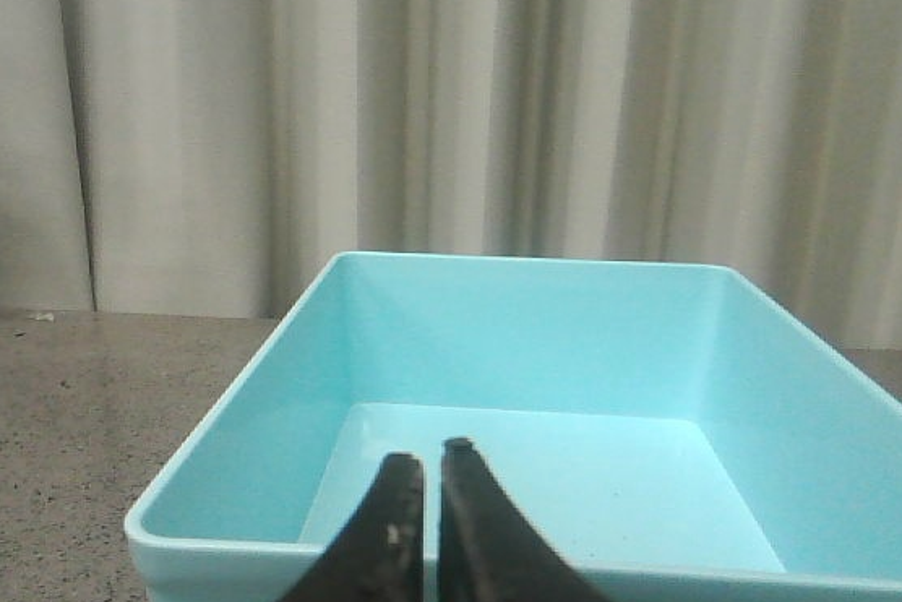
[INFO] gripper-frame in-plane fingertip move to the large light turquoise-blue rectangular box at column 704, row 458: 15.6 cm right, then 15.5 cm down.
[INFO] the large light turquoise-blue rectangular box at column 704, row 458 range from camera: 44.2 cm.
